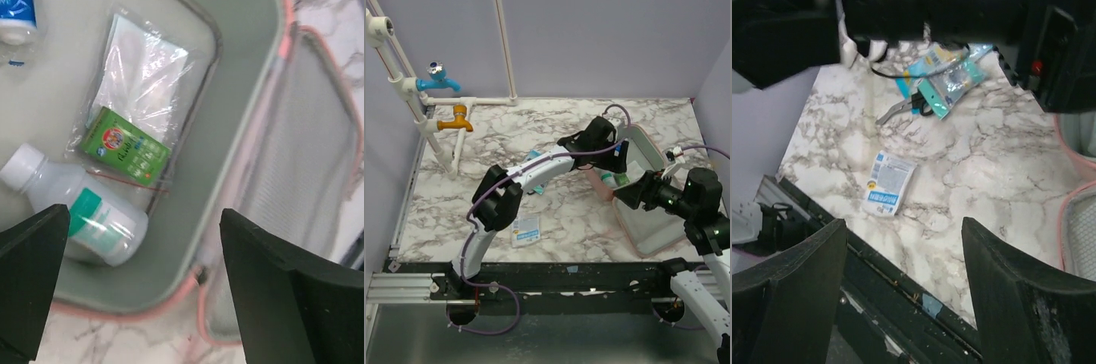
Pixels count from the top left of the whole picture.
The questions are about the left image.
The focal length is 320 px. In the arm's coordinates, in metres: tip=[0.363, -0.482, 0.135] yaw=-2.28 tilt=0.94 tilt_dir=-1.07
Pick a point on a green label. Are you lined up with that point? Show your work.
Green label: at (126, 146)
Spot straight below the gripper: (104, 205)
Error right in the picture ≈ 0.021 m
Error up in the picture ≈ 0.039 m
Picture right, in the arm's axes = (cos(yaw), sin(yaw)) = (cos(-2.28), sin(-2.28)) = (-0.651, -0.759)
Picture up, in the arm's axes = (-sin(yaw), cos(yaw)) = (0.759, -0.651)
Move = error right × picture right + error up × picture up = 0.021 × (-0.651, -0.759) + 0.039 × (0.759, -0.651) = (0.016, -0.041) m
New position = tip + move = (0.363, -0.482) + (0.016, -0.041) = (0.379, -0.523) m
Distance to move = √(0.016² + (-0.041)²) = 0.044 m
Lined up (within 0.02 m)? 0.044 ≥ 0.02, so no
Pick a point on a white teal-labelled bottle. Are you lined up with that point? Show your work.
White teal-labelled bottle: at (76, 214)
Spot straight below the gripper: (104, 205)
Error right in the picture ≈ -0.018 m
Error up in the picture ≈ -0.005 m
Picture right, in the arm's axes = (cos(yaw), sin(yaw)) = (cos(-2.28), sin(-2.28)) = (-0.651, -0.759)
Picture up, in the arm's axes = (-sin(yaw), cos(yaw)) = (0.759, -0.651)
Move = error right × picture right + error up × picture up = -0.018 × (-0.651, -0.759) + (-0.005) × (0.759, -0.651) = (0.008, 0.017) m
New position = tip + move = (0.363, -0.482) + (0.008, 0.017) = (0.371, -0.465) m
Distance to move = √(0.008² + 0.017²) = 0.019 m
Lined up (within 0.02 m)? 0.019 < 0.02, so yes
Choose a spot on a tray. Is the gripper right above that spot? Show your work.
Tray: at (216, 142)
Spot straight below the gripper: (104, 205)
Error right in the picture ≈ 0.082 m
Error up in the picture ≈ 0.043 m
Picture right, in the arm's axes = (cos(yaw), sin(yaw)) = (cos(-2.28), sin(-2.28)) = (-0.651, -0.759)
Picture up, in the arm's axes = (-sin(yaw), cos(yaw)) = (0.759, -0.651)
Move = error right × picture right + error up × picture up = 0.082 × (-0.651, -0.759) + 0.043 × (0.759, -0.651) = (-0.021, -0.090) m
New position = tip + move = (0.363, -0.482) + (-0.021, -0.090) = (0.342, -0.572) m
Distance to move = √((-0.021)² + (-0.090)²) = 0.092 m
Lined up (within 0.02 m)? 0.092 ≥ 0.02, so no
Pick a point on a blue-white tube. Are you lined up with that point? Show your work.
Blue-white tube: at (8, 9)
Spot straight below the gripper: (104, 205)
Error right in the picture ≈ -0.056 m
Error up in the picture ≈ 0.117 m
Picture right, in the arm's axes = (cos(yaw), sin(yaw)) = (cos(-2.28), sin(-2.28)) = (-0.651, -0.759)
Picture up, in the arm's axes = (-sin(yaw), cos(yaw)) = (0.759, -0.651)
Move = error right × picture right + error up × picture up = -0.056 × (-0.651, -0.759) + 0.117 × (0.759, -0.651) = (0.125, -0.034) m
New position = tip + move = (0.363, -0.482) + (0.125, -0.034) = (0.488, -0.516) m
Distance to move = √(0.125² + (-0.034)²) = 0.130 m
Lined up (within 0.02 m)? 0.130 ≥ 0.02, so no
